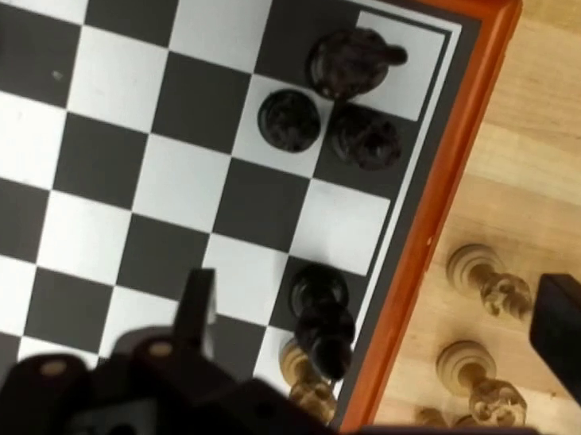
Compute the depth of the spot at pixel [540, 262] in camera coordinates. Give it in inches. 12.3 inches
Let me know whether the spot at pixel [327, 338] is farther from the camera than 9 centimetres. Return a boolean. True
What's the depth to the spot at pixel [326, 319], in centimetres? 23.2 centimetres
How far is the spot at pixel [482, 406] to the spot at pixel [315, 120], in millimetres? 154 millimetres
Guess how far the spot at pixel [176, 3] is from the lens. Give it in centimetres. 26.0 centimetres
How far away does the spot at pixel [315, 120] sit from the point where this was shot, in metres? 0.256 metres
